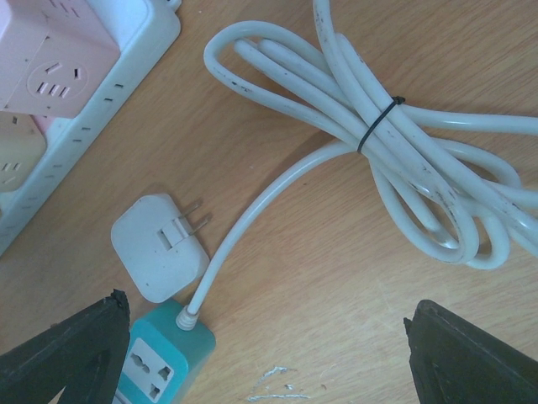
The plug near (x=160, y=250) sits 14 cm from the gripper's fingertips.
